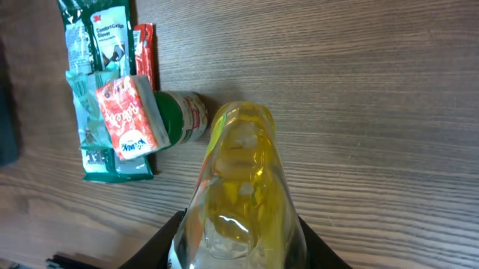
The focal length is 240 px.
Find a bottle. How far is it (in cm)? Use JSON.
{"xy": [182, 107], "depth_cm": 26.5}
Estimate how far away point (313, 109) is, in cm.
27.0
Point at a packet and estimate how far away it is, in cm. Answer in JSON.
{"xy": [95, 140], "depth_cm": 34.9}
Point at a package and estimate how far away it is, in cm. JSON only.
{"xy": [133, 122], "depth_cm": 22.7}
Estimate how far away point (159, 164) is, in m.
0.364
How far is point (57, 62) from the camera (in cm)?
41.2
